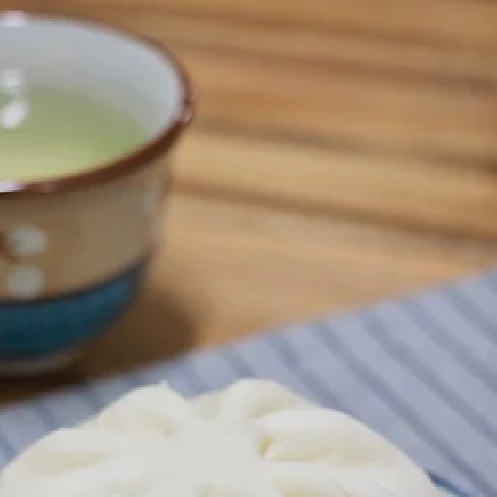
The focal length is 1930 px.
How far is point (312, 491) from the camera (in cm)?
35.4
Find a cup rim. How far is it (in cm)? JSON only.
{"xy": [5, 184], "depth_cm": 43.5}
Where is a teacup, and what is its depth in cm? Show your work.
Pixel: (7, 227)
Edge pixels: (3, 13), (16, 371)
Span in pixels = sqrt((16 - 3)^2 + (371 - 13)^2) = 358 px
Real span: about 8.5 cm
Depth = focal length * real span / span in pixels = 1930 * 8.5 / 358 = 45.8 cm
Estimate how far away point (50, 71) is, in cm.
48.6
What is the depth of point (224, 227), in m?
0.541
